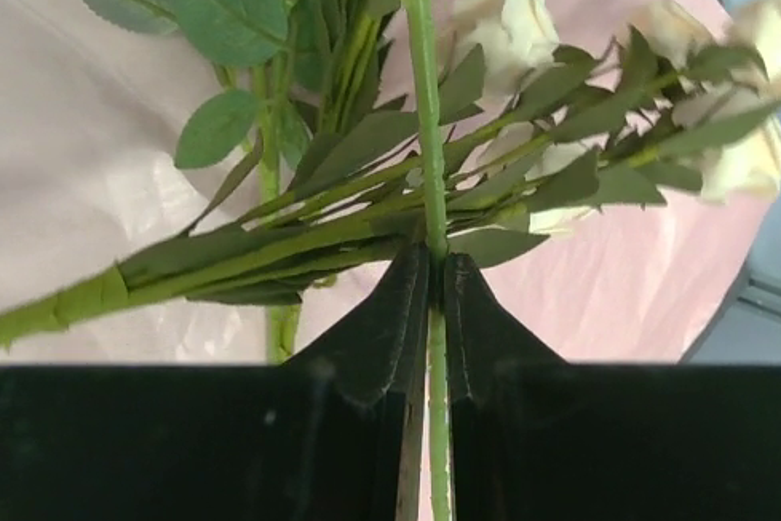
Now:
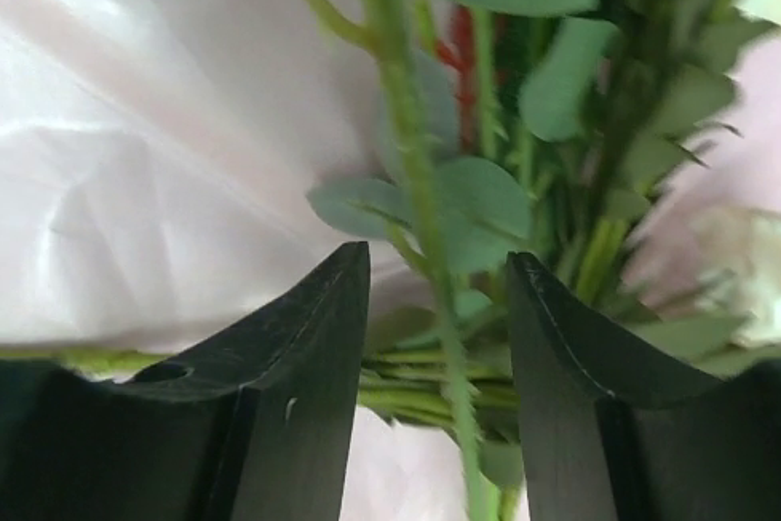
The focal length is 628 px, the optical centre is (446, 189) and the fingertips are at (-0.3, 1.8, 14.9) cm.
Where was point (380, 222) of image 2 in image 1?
[145, 11]
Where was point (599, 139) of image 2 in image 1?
out of view
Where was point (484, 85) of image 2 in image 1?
out of view
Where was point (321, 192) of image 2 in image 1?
out of view
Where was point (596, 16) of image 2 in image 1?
out of view
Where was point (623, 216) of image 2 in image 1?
[377, 16]
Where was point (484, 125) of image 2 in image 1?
out of view
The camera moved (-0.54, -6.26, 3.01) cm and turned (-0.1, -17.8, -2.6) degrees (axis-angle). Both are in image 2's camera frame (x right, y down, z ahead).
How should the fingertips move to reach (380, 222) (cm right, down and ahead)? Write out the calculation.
Same point in image 1: (145, 11)
Lens distortion: small
With the camera's turn undone = (145, 11) rotated by (0.1, 17.8, 2.6) degrees = (367, 17)
Disparity in y = 17 - 222 = -205 px
Pixels from centre = 17 - 189 = -172 px
Depth = (focal length * move down - pixels from centre * move ahead) / disparity = (628 * (-6.26) - (-172) * 3.01) / (-205) = (-3931.28 - (-517.72)) / (-205) = -3413.56 / (-205) = 16.7 cm
Right of the camera = (x - centre x) * depth / focal length = (380 - 446) * 16.7 / 628 = -1.8 cm
Down from the camera = (y - centre y) * depth / focal length = (222 - 189) * 16.7 / 628 = 0.9 cm
From the fingertips = (right, down, depth) - fingertips = (-1.8, 0.9, 16.7) - (-0.3, 1.8, 14.9) = (-1.5, -0.9, 1.8) cm
Would the fingertips close on that exact spot? no
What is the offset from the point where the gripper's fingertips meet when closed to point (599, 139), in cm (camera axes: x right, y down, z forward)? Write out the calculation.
Same point in image 1: out of view, so can't triangulate
Depth ≈ 17.3 cm
Right of the camera = (x - centre x) * depth / focal length = (599 - 446) * 17.3 / 628 = 4.2 cm
Down from the camera = (y - centre y) * depth / focal length = (139 - 189) * 17.3 / 628 = -1.4 cm
From the fingertips = (right, down, depth) - fingertips = (4.2, -1.4, 17.3) - (-0.3, 1.8, 14.9) = (4.5, -3.2, 2.4) cm
Would the fingertips close on that exact spot? no
